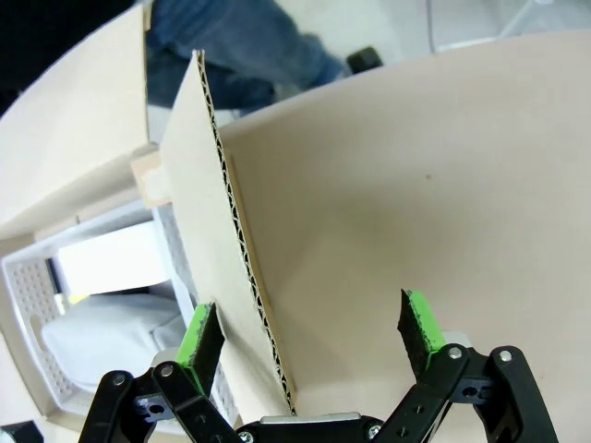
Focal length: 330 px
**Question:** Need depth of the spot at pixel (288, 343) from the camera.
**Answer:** 309mm

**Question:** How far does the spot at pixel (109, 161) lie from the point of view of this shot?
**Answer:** 204mm

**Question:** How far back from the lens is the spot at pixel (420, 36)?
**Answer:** 1004mm

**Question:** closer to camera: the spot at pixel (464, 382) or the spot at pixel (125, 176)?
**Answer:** The spot at pixel (464, 382)

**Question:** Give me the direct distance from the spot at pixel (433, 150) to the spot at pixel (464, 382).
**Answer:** 204mm

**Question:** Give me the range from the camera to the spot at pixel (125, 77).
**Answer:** 204mm

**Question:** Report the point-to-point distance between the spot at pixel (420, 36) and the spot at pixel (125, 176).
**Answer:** 1146mm

